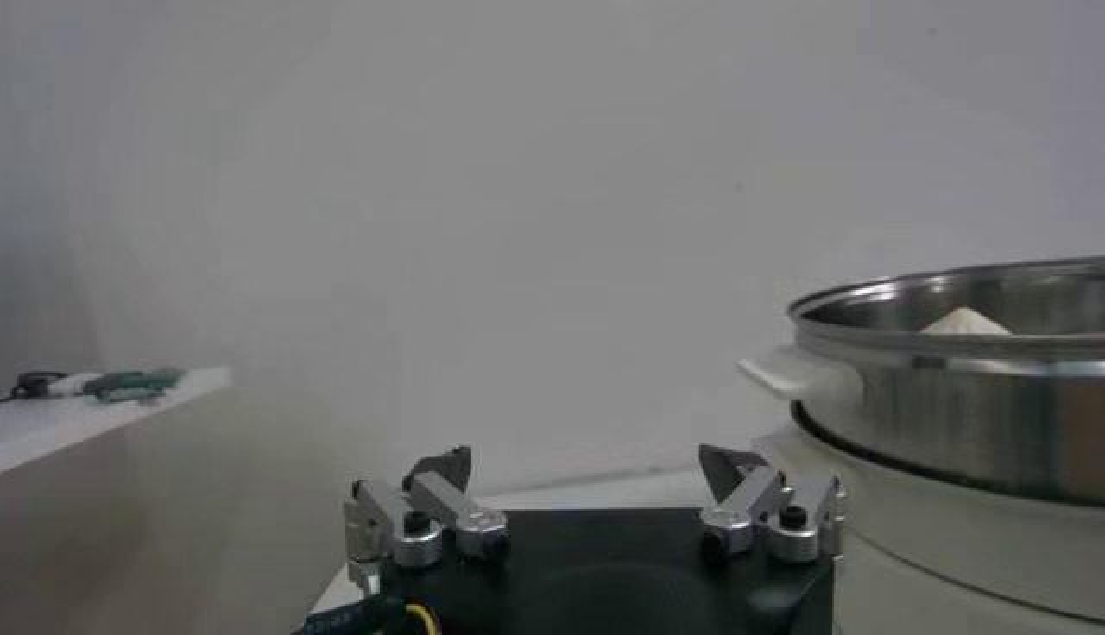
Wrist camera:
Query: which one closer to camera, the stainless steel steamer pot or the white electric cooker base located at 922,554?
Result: the stainless steel steamer pot
